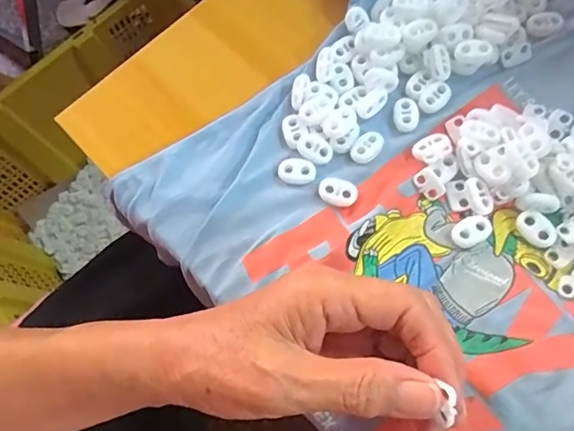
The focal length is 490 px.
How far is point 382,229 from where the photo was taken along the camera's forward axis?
0.28 meters

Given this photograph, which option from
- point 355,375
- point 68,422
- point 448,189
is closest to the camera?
point 355,375

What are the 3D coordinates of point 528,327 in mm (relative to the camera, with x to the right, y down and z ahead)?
(127, 59, 261)

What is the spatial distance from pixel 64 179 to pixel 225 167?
0.66 m

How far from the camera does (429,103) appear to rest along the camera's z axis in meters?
0.30

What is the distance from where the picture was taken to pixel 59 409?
0.25 metres

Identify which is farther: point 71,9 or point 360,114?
point 71,9

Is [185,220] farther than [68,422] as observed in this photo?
Yes

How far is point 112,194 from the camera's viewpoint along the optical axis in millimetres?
306

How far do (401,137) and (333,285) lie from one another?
13.1 centimetres

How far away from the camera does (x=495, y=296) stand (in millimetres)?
268

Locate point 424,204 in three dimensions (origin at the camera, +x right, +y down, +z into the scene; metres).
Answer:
(0.080, -0.007, 0.287)

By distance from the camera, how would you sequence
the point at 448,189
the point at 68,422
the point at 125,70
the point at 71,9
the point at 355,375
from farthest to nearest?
1. the point at 71,9
2. the point at 125,70
3. the point at 448,189
4. the point at 68,422
5. the point at 355,375

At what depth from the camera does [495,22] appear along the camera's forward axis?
30.8 cm

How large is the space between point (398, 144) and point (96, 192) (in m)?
0.67

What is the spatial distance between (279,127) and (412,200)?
0.09m

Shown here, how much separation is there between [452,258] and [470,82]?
11.5cm

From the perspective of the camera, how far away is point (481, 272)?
27.2 cm

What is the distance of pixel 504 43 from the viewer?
30.7 centimetres

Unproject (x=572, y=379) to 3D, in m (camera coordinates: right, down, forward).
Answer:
(0.144, 0.083, 0.249)

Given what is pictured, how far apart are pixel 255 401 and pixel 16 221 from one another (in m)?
0.80

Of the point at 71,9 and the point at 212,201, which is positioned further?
the point at 71,9

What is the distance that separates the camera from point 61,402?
247mm
